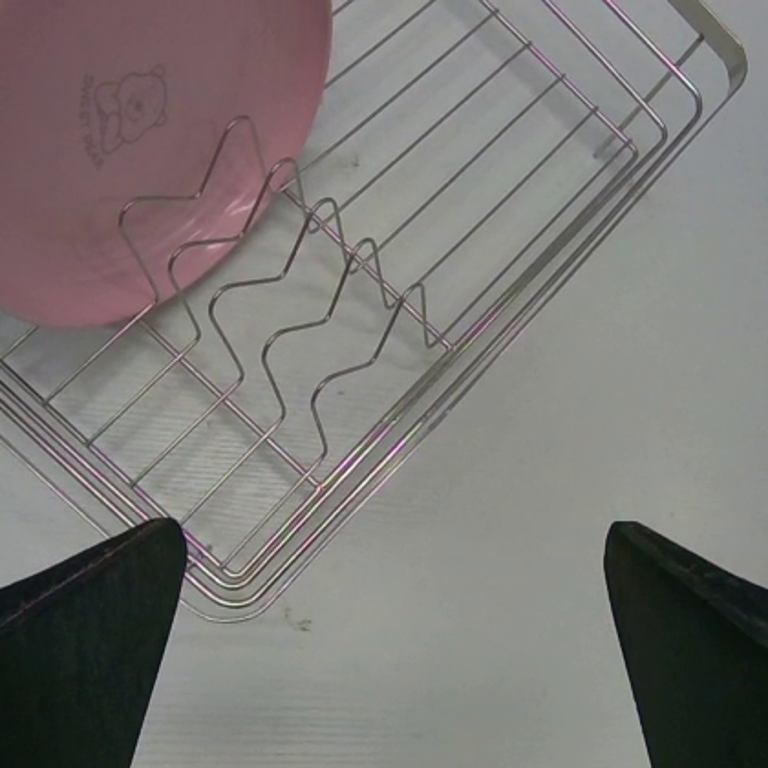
Quick one: is the pink plate located at (75, 108) leftward of the tool tip?

yes

How far are the tips of the gripper jaws from the rack located at (487, 141) in inches?

14.7 inches

What forward distance along the gripper's axis separates the fingertips from the pink plate located at (75, 108) in inches?

7.0 inches

